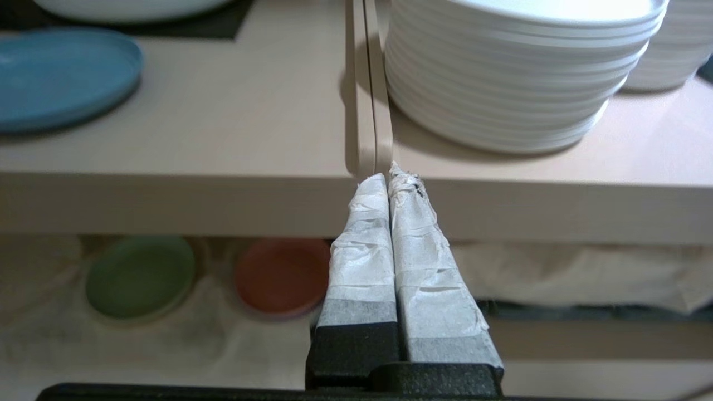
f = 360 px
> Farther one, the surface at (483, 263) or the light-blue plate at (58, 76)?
The surface at (483, 263), I'd say.
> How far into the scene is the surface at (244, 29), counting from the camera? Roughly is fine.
It's about 50 centimetres away.
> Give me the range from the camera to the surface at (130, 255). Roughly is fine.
71 centimetres.
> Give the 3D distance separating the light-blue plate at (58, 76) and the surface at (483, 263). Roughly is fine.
Close to 62 centimetres.
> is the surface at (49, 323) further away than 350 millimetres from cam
Yes.
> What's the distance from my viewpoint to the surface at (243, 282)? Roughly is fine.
Depth: 67 centimetres.
